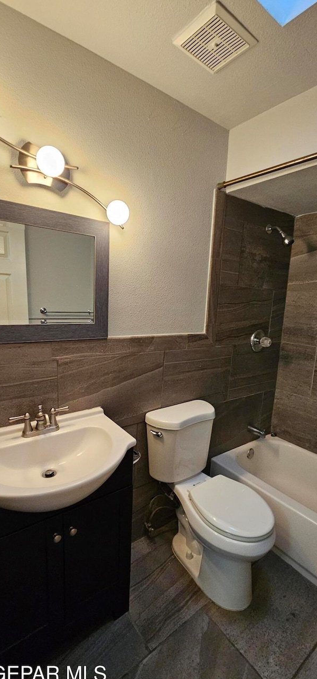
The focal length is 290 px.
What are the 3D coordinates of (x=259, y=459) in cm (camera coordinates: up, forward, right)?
(-96, 229, 81)

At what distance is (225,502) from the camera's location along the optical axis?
141 cm

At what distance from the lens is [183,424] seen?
4.95 ft

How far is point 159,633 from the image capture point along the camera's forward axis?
49.9 inches

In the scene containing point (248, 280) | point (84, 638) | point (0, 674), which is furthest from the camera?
point (248, 280)

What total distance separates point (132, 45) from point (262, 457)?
101 inches

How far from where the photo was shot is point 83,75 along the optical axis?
1194 millimetres

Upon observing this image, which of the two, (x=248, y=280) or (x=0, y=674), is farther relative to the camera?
(x=248, y=280)

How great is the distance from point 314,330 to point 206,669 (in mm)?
1983

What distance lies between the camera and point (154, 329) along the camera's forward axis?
157 centimetres

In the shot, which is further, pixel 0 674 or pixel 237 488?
pixel 237 488

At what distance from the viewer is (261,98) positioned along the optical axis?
1.42 metres

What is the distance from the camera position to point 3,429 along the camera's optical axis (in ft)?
3.71

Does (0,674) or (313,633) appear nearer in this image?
(0,674)

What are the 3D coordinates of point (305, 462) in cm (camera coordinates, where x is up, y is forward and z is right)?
(-92, 213, 109)

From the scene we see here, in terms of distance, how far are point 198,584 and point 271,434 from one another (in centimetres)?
123

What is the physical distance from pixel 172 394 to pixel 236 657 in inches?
45.9

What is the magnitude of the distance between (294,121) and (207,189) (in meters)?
0.49

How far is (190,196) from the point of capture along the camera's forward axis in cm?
160

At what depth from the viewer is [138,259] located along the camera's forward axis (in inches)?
57.1

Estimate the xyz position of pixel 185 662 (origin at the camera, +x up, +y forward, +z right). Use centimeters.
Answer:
(-134, 117, 11)

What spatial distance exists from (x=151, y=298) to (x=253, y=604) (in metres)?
1.64

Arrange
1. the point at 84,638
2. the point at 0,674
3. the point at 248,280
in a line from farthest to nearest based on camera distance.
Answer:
the point at 248,280 → the point at 84,638 → the point at 0,674
